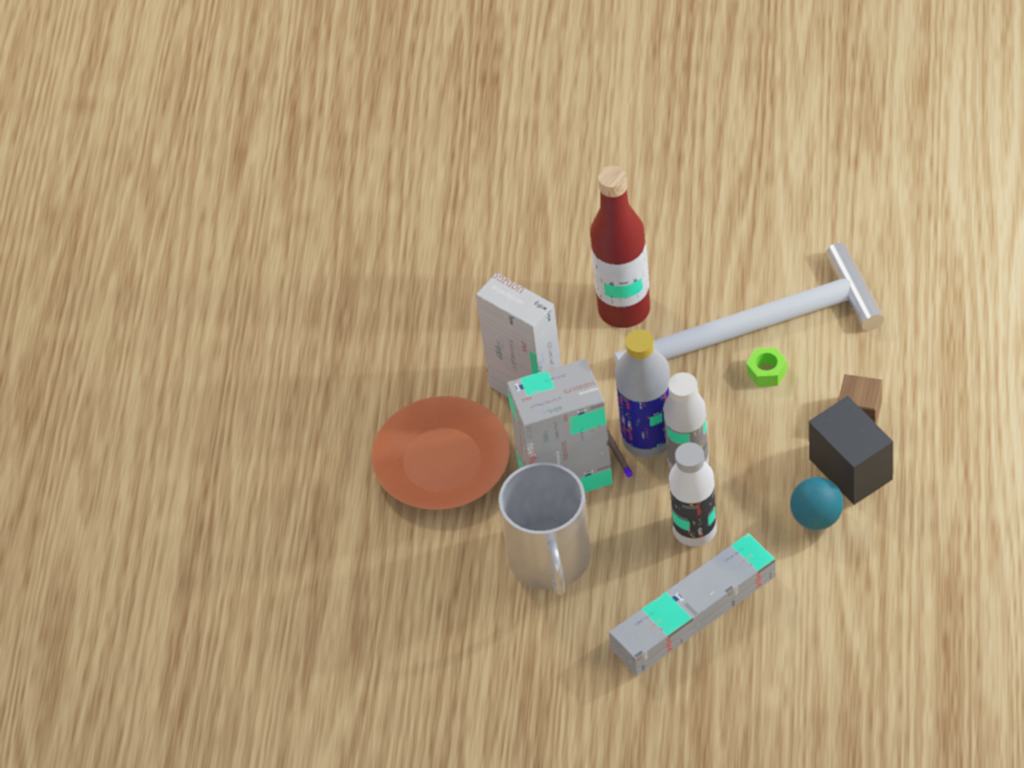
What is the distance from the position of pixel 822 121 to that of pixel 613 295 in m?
0.383

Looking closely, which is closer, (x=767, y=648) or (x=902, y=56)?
(x=767, y=648)

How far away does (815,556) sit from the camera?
3.692 metres

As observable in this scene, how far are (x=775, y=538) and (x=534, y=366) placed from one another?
1.051ft

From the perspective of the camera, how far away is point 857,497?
371.9cm

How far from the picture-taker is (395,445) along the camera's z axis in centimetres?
381.1

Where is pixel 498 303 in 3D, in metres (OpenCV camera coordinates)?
(-0.014, -0.086, 3.717)

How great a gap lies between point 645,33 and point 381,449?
67.6 centimetres

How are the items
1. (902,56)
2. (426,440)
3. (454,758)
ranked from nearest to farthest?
1. (454,758)
2. (426,440)
3. (902,56)

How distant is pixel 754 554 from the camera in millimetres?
3659

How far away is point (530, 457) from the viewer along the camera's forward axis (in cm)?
368.3

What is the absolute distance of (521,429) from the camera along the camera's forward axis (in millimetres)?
3666

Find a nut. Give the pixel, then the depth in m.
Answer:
[766,358], 3.841 m

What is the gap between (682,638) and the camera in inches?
143.04

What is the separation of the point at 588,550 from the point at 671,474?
0.424 feet

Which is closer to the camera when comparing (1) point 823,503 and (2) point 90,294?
(1) point 823,503

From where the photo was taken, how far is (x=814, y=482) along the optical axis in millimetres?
3681

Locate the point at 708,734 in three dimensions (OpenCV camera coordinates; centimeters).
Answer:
(20.3, 36.1, 357.4)
